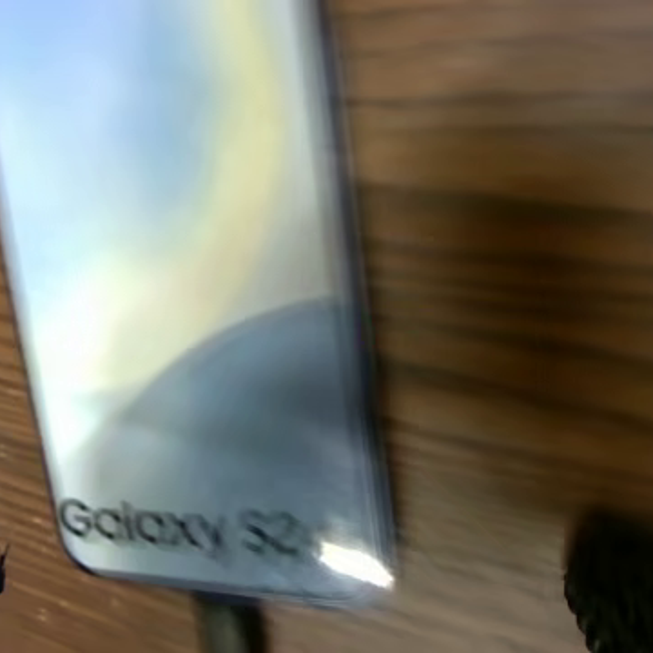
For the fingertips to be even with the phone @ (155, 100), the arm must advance 4.1 cm.
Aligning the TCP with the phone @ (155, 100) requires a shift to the left.
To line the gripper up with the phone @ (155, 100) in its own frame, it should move 2.6 cm left and 6.4 cm up.
